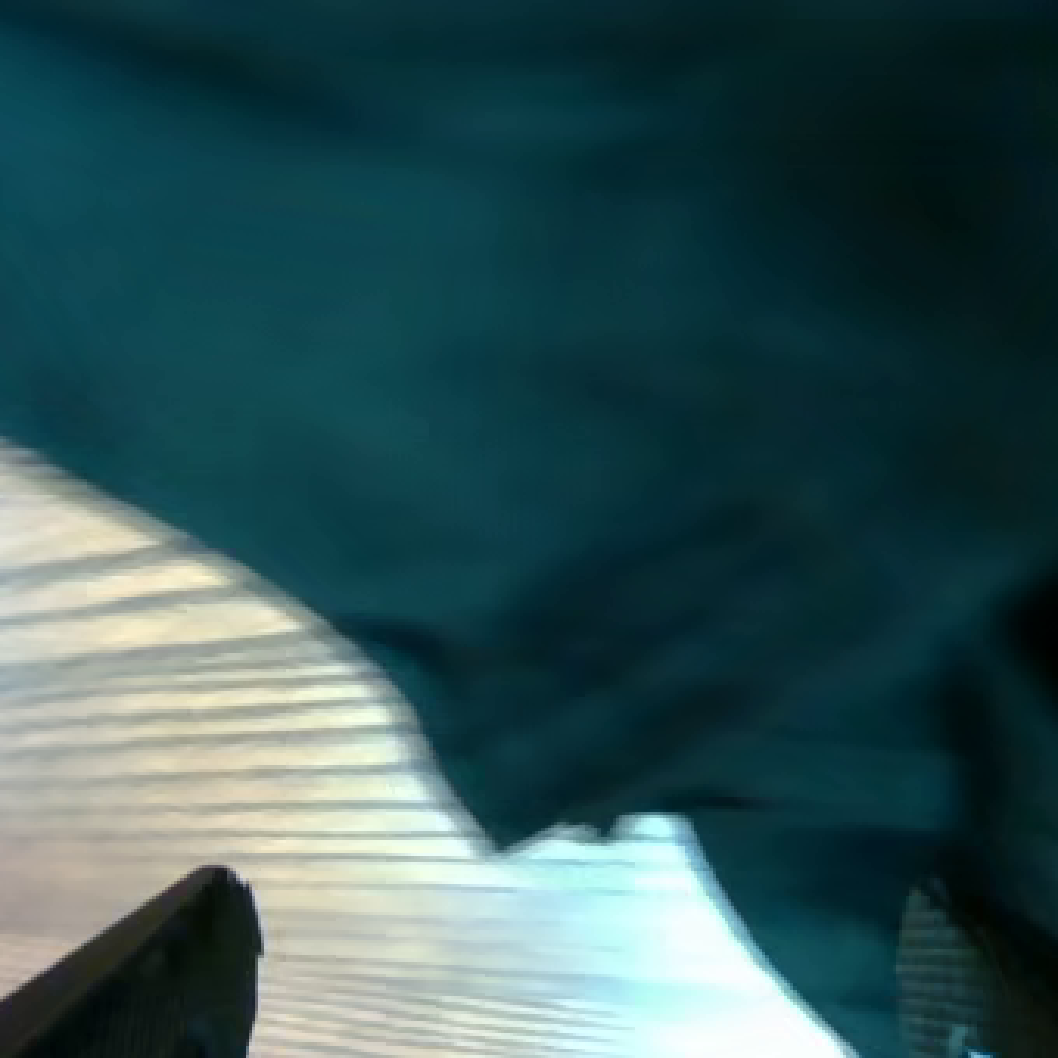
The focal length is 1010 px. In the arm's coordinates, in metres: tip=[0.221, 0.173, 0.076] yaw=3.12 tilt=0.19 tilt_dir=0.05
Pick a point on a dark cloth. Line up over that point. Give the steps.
Dark cloth: pixel (742, 356)
Spot straight below the gripper: (673, 550)
Offset right in the image ~ 0.009 m
Offset up in the image ~ 0.033 m
Image right, in the arm's axes = (cos(yaw), sin(yaw)) = (cos(3.12), sin(3.12)) = (-1.000, 0.022)
Image up, in the arm's axes = (-sin(yaw), cos(yaw)) = (-0.022, -1.000)
Move = offset right * image right + offset up * image up = 0.009 * (-1.000, 0.022) + 0.033 * (-0.022, -1.000) = (-0.010, -0.033) m
New position = tip + move = (0.221, 0.173) + (-0.010, -0.033) = (0.211, 0.140) m
Distance to move = sqrt((-0.010)**2 + (-0.033)**2) = 0.034 m
Lined up before moving (within 0.02 m)? 0.034 >= 0.02, so no
